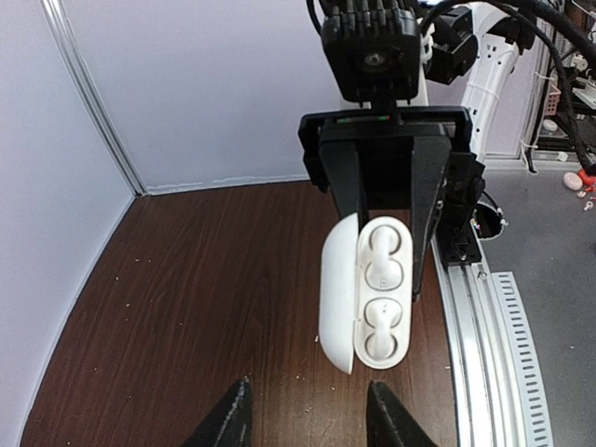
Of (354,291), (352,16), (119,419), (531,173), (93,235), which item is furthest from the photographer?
(93,235)

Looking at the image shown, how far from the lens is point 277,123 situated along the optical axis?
0.641 metres

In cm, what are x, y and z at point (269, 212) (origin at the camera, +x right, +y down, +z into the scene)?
(-7.3, -4.1, 62.2)

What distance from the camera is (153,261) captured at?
0.581 m

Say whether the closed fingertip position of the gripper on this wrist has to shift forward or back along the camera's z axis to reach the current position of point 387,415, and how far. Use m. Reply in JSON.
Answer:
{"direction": "back", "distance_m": 0.024}

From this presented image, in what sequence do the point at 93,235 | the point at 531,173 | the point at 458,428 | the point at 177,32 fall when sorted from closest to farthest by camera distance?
the point at 458,428 < the point at 177,32 < the point at 531,173 < the point at 93,235

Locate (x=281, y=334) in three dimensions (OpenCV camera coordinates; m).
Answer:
(-0.035, 0.145, 0.432)

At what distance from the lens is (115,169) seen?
71.8 cm

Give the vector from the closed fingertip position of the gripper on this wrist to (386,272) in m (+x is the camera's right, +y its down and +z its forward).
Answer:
(0.032, -0.037, 0.031)

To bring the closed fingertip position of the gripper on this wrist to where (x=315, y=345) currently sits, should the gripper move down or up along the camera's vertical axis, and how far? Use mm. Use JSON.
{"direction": "down", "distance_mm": 101}

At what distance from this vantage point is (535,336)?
34.9 centimetres

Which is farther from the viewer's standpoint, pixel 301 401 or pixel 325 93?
pixel 325 93

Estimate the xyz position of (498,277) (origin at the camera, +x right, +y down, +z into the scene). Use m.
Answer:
(0.304, 0.071, 0.428)

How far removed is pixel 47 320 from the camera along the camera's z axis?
474 mm

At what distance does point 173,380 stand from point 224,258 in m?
0.235

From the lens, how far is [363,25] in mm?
88

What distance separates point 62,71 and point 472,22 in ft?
2.613

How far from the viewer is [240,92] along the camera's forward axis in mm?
597

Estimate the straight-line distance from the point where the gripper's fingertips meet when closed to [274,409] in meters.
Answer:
0.319

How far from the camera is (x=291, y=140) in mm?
667

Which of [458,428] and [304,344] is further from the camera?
[304,344]

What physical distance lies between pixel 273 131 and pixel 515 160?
0.563 m

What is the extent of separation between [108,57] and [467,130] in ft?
2.444

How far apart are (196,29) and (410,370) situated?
687 mm

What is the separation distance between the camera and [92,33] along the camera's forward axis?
495 millimetres

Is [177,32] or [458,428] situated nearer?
[458,428]

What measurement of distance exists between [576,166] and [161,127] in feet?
3.378
